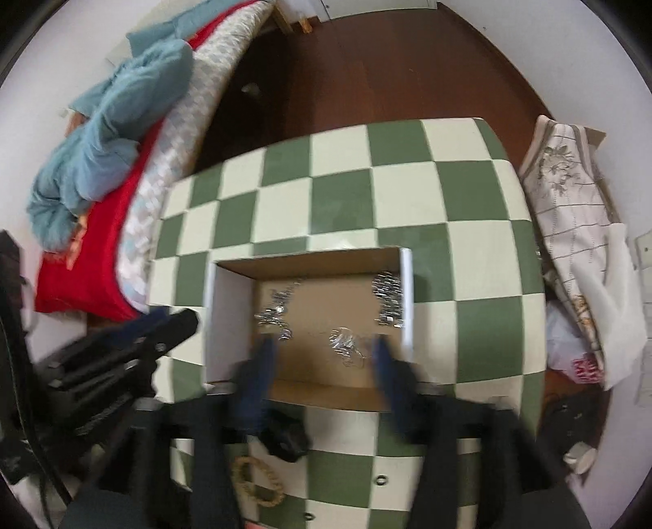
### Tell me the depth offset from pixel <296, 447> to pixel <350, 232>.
Around 61 millimetres.

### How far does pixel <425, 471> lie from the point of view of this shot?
Around 43 millimetres.

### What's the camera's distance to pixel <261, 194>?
Around 318 millimetres.

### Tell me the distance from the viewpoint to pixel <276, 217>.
Around 301 millimetres.

